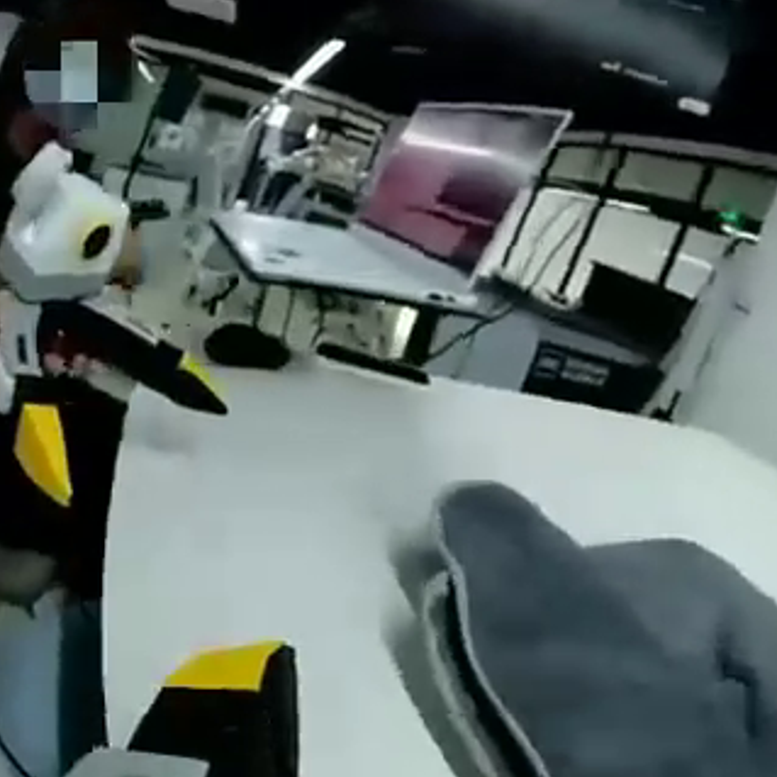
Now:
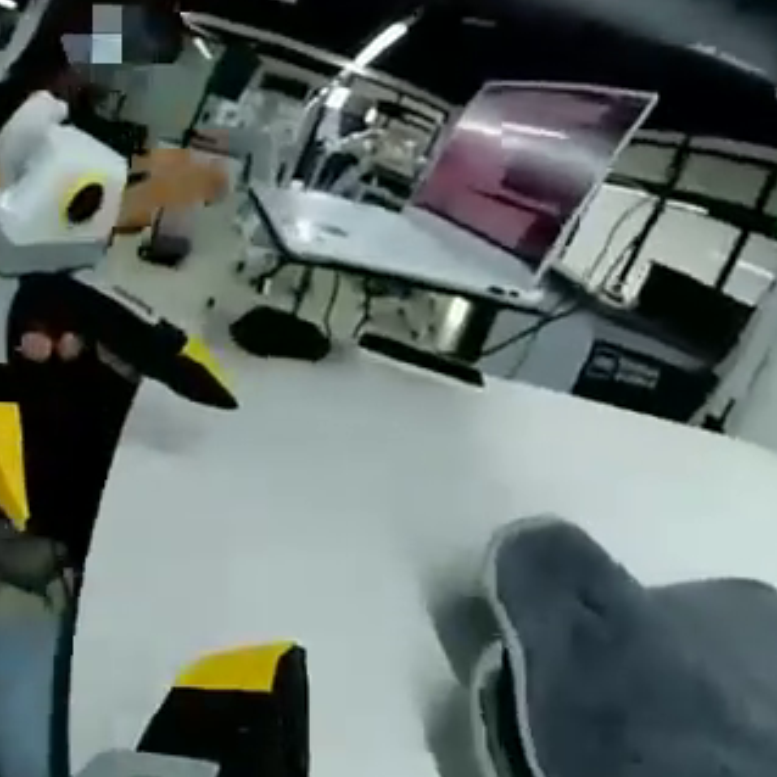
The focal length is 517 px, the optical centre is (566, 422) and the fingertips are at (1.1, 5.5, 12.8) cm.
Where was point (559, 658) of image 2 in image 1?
[500, 593]
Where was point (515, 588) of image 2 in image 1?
[459, 535]
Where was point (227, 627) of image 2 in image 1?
[224, 619]
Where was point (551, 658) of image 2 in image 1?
[493, 592]
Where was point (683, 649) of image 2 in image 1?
[622, 602]
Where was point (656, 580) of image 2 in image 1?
[594, 541]
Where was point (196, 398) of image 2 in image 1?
[191, 406]
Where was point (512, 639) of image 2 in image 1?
[456, 570]
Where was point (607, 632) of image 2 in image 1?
[544, 575]
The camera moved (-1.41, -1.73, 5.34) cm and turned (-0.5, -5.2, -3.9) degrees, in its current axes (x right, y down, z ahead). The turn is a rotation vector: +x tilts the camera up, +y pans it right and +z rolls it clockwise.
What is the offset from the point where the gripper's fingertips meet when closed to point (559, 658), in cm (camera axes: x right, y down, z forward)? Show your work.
Match in image 1: (500, 593)
Lens distortion: too large to triangulate
Depth by eye ≈ 22.9 cm
Right of the camera ≈ -0.3 cm
Down from the camera ≈ 11.3 cm
From the fingertips = (right, down, depth) − fingertips = (-0.3, 11.3, 22.9) − (1.1, 5.5, 12.8) = (-1.4, 5.8, 10.1) cm
Would the fingertips close on that exact spot? no
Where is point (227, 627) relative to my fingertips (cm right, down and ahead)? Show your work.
Match in image 1: (224, 619)
Lens distortion: too large to triangulate
Depth by eye ≈ 17.0 cm
Right of the camera ≈ -14.2 cm
Down from the camera ≈ 8.6 cm
From the fingertips = (right, down, depth) − fingertips = (-14.2, 8.6, 17.0) − (1.1, 5.5, 12.8) = (-15.3, 3.1, 4.2) cm
Would the fingertips close on that exact spot? no
